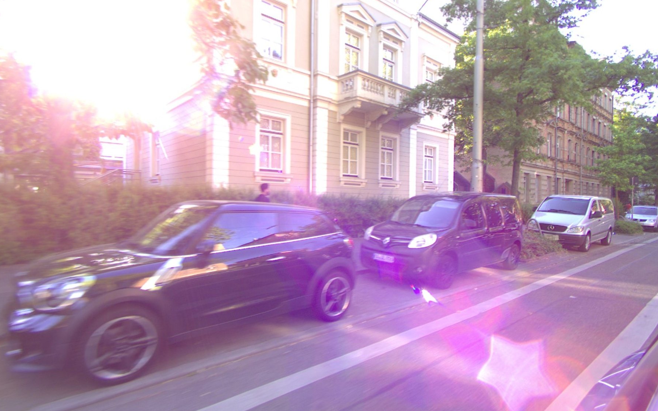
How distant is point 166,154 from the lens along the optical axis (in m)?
13.9

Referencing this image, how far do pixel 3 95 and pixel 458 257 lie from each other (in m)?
13.2

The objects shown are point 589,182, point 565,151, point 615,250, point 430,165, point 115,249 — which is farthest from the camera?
point 589,182

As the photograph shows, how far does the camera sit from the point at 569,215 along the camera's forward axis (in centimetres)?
1296

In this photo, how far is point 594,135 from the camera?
125 ft

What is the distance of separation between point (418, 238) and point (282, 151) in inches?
277

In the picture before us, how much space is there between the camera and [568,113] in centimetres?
3221

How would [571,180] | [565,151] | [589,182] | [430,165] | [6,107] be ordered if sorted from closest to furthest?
[6,107] < [430,165] < [565,151] < [571,180] < [589,182]

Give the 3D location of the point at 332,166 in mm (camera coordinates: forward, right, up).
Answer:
(13625, 104, 1408)

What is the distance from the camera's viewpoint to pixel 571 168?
107 ft

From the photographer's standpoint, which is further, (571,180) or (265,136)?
(571,180)

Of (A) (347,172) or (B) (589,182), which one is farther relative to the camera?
(B) (589,182)

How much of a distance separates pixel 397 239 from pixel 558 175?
2990cm

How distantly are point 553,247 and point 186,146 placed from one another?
40.5 ft

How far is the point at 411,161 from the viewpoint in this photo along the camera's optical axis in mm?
16895

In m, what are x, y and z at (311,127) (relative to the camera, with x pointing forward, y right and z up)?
(13.00, -0.62, 2.68)

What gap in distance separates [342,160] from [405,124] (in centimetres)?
402

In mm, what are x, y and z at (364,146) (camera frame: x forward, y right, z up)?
(14820, 1435, 2284)

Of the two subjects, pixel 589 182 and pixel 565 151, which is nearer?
pixel 565 151

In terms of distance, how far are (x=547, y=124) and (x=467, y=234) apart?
27.2 m

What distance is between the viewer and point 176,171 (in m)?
13.1

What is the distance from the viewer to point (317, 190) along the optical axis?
13.1 m

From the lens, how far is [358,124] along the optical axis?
47.8 ft
